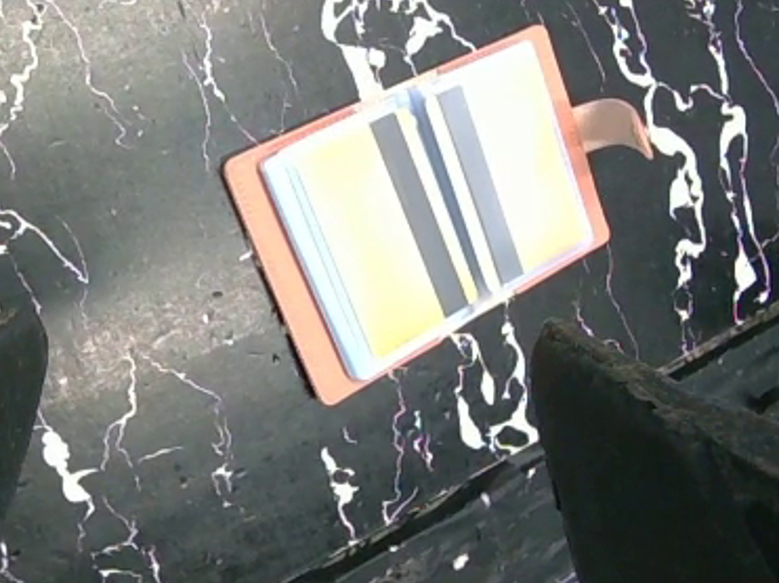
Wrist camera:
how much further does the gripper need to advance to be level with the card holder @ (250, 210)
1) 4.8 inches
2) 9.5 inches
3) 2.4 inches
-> 1)
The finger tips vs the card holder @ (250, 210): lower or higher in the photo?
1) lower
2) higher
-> 1)
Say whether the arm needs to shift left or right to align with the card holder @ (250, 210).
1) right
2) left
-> 2)
